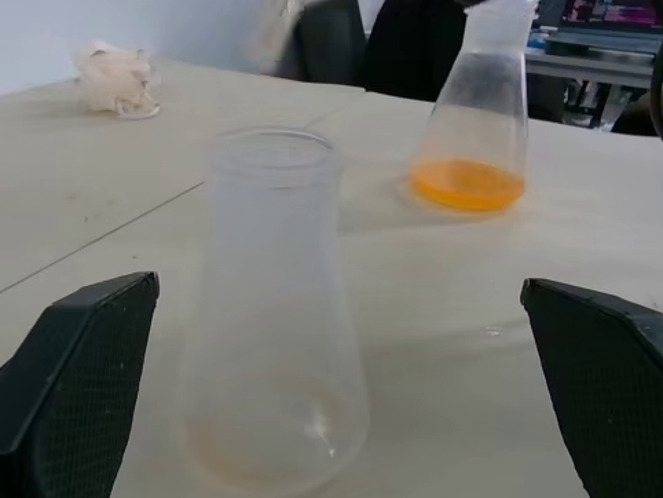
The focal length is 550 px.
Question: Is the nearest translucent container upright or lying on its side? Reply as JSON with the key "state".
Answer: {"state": "upright"}

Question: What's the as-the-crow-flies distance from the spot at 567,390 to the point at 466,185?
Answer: About 36.6 centimetres

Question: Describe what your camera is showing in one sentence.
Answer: Two translucent flask-like containers are on a pale tabletop between my dark gripper fingers, with a crumpled pale item and a screen in the background.

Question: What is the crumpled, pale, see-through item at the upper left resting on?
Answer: It is resting on the pale tabletop.

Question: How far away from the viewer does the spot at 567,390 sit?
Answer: About 8.9 centimetres

